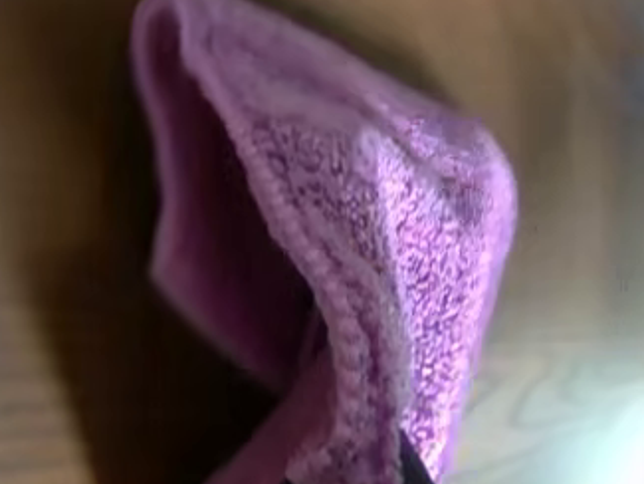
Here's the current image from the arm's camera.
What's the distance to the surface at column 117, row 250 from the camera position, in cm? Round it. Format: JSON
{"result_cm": 16}
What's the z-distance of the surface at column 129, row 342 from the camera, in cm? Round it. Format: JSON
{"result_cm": 18}
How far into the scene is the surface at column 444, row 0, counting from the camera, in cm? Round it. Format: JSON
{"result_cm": 23}
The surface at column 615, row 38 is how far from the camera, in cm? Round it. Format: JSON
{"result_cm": 37}
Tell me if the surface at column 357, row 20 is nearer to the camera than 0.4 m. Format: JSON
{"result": true}
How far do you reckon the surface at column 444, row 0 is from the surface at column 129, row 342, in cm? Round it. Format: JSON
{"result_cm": 16}
